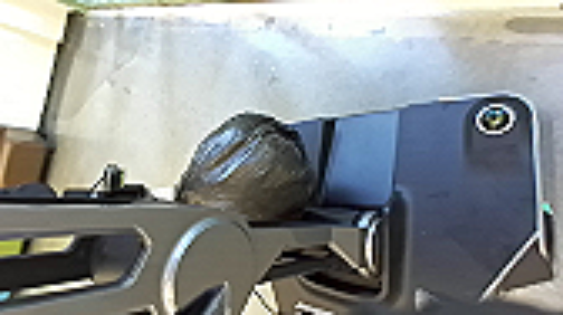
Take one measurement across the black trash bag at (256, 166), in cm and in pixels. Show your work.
Real size ≈ 21.9 cm
Endpoints: (197, 151), (313, 182)
Size in the image = √((313 - 197)² + (182 - 151)²) = 120 px
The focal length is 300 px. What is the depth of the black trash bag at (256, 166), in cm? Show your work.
Distance = focal length × real size / size in the image = 300 × 21.9 / 120 = 54.8 cm
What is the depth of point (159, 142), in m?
1.80
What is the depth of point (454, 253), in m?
0.52
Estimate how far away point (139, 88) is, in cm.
210.2
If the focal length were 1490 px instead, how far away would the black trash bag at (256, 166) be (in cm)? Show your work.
Distance = focal length × real size / size in the image = 1490 × 21.9 / 120 = 271.9 cm
